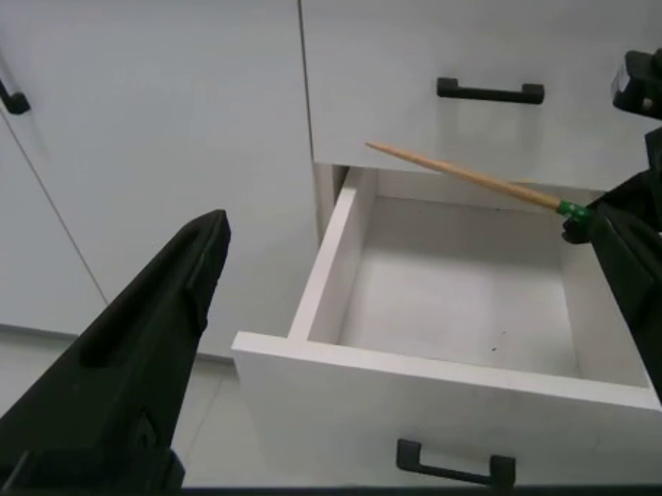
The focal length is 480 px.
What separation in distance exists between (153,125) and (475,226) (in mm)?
468

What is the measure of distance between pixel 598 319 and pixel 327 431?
0.318m

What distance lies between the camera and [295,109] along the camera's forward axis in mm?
524

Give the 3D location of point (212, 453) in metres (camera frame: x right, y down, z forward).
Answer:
(-0.201, 0.355, 0.836)

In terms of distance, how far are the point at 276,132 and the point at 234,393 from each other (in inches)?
21.76

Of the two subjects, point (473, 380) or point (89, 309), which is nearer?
point (473, 380)

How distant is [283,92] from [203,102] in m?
0.095

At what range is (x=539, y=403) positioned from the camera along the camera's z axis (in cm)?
33.5

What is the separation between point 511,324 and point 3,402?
0.934m

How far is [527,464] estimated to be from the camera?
1.270 feet

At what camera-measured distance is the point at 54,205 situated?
2.330 feet

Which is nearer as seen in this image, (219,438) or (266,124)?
(266,124)

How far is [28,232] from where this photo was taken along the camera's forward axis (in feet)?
2.493

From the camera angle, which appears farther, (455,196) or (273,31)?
(455,196)

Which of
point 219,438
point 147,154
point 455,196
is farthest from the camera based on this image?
point 219,438

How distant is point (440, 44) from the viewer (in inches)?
17.53

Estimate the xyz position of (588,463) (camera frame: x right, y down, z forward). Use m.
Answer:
(0.212, 0.177, 0.367)

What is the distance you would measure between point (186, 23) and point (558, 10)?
13.99 inches

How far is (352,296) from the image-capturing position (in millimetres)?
633

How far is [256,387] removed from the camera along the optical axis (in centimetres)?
39.3

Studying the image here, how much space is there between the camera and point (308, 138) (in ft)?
1.783

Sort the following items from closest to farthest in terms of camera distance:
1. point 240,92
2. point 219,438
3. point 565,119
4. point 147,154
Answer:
point 565,119
point 240,92
point 147,154
point 219,438

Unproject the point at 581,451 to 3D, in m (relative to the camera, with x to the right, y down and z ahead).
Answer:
(0.201, 0.164, 0.359)
